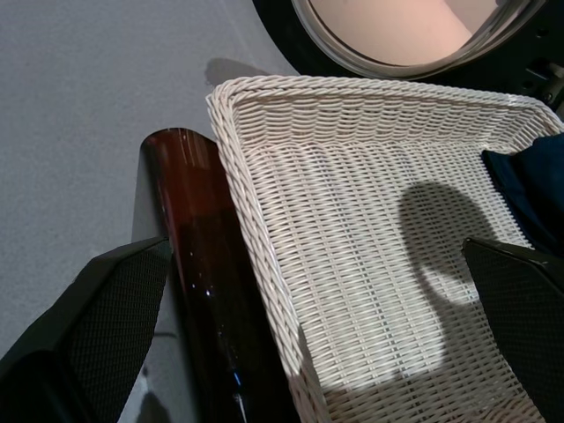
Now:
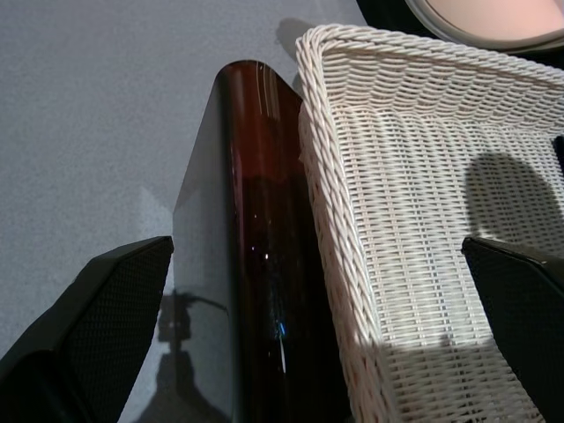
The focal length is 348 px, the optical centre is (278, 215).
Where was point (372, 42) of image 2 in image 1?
[280, 88]
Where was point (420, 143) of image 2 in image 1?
[345, 169]
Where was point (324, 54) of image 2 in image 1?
[236, 105]
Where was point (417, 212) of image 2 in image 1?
[349, 236]
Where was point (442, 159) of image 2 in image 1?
[368, 181]
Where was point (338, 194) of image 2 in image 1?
[257, 239]
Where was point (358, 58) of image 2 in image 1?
[270, 103]
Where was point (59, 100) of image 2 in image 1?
out of view
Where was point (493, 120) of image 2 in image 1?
[410, 137]
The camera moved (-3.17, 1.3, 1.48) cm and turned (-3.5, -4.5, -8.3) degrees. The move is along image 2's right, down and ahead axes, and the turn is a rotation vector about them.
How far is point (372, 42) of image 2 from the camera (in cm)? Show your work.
Same point in image 1: (280, 88)
Lens distortion: small
Corrected for the turn = (280, 88) rotated by (3.5, 4.5, 8.3) degrees = (328, 66)
Disparity in x = 328 - 372 = -44 px
Pixels from centre = 328 - 278 = 50 px
Depth = (focal length * move right - pixels from centre * move ahead) / disparity = (348 * (-3.17) - 50 * 1.48) / (-44) = (-1103.16 - 74) / (-44) = -1177.16 / (-44) = 26.8 cm
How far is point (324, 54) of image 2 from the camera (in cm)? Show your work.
Same point in image 1: (236, 105)
Lens distortion: small
Corrected for the turn = (236, 105) rotated by (3.5, 4.5, 8.3) degrees = (281, 79)
Disparity in x = 281 - 324 = -43 px
Pixels from centre = 281 - 278 = 3 px
Depth = (focal length * move right - pixels from centre * move ahead) / disparity = (348 * (-3.17) - 3 * 1.48) / (-43) = (-1103.16 - 4.44) / (-43) = -1107.6 / (-43) = 25.8 cm
